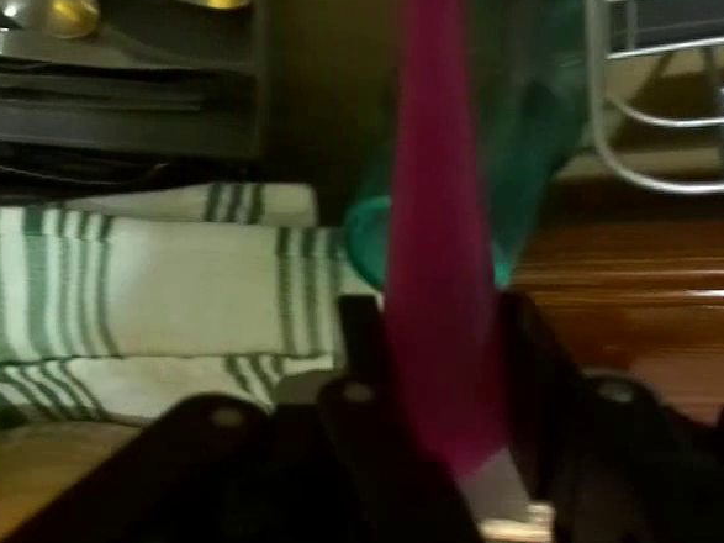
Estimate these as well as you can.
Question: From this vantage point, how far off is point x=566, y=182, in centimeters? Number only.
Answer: 41.4

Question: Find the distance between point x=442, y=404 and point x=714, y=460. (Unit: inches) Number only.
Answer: 2.1

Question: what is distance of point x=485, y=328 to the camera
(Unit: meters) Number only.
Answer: 0.160

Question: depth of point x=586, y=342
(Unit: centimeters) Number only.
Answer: 41.9

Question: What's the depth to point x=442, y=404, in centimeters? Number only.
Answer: 15.5

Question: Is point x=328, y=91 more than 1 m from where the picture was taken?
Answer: nope

